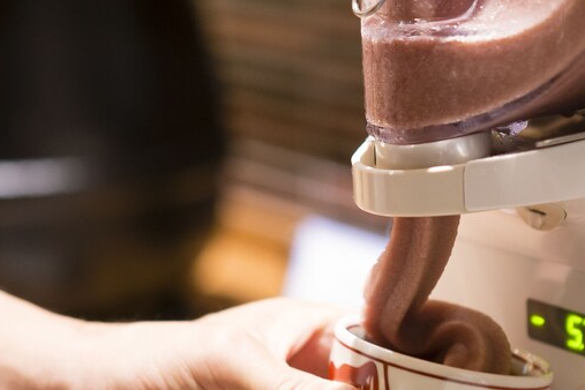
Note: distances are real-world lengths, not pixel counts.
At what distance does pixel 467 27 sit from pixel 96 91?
0.98 metres

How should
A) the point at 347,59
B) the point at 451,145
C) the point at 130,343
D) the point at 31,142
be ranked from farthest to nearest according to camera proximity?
1. the point at 347,59
2. the point at 31,142
3. the point at 130,343
4. the point at 451,145

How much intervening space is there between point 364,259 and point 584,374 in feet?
2.59

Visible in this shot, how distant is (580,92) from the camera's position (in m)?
0.54

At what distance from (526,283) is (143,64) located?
93 cm

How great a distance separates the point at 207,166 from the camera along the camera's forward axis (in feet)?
5.09

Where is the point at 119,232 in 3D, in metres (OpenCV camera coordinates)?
(-0.19, 0.04, 1.50)

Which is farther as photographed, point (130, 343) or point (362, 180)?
point (130, 343)

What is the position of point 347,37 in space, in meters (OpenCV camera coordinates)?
(0.08, -0.22, 1.86)

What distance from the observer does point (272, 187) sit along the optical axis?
6.69ft

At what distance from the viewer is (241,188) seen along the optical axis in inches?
82.2

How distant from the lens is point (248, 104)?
216cm

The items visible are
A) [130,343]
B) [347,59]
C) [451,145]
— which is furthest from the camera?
[347,59]

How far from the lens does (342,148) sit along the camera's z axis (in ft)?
6.30

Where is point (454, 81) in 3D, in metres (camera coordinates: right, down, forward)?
(0.06, -0.05, 0.53)

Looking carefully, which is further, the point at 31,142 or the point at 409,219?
the point at 31,142

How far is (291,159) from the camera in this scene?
2030 mm

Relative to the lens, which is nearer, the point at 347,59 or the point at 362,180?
the point at 362,180

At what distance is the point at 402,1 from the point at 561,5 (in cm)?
7

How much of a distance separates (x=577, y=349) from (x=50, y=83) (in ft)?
3.14

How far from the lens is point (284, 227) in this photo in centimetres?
191

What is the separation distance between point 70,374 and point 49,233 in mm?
734

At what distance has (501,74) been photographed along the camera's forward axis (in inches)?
20.7
